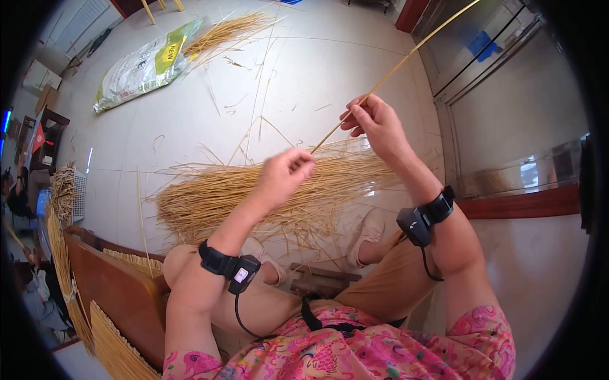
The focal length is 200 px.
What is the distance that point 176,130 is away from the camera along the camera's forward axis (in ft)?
2.509

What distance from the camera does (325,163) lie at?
69.6 centimetres

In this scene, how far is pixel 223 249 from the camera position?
267 millimetres

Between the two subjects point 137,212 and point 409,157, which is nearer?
point 409,157

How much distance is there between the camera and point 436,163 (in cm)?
72.8

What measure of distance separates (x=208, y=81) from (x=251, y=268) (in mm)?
901

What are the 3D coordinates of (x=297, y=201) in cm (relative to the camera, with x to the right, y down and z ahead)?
(-0.1, 5.8, 69.7)

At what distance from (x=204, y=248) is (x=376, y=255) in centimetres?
47.8

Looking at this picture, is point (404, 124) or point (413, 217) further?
point (404, 124)

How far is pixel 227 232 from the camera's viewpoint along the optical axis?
27.2 centimetres

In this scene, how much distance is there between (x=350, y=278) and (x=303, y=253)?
0.206 meters

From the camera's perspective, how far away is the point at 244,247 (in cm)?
67.4

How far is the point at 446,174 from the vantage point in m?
0.712

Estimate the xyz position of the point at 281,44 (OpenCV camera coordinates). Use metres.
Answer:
(-0.082, -0.722, 0.813)

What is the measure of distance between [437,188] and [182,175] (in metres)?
0.851

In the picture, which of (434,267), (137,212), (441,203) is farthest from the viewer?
(137,212)

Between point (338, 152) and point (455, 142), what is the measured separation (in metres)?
0.570

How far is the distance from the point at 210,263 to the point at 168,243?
63.3 cm

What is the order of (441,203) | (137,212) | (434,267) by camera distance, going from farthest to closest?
(137,212) > (434,267) > (441,203)

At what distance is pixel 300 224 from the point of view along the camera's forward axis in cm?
71.0

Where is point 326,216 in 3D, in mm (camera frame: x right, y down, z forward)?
(106, 113, 696)

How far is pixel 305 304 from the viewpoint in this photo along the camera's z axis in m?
0.383
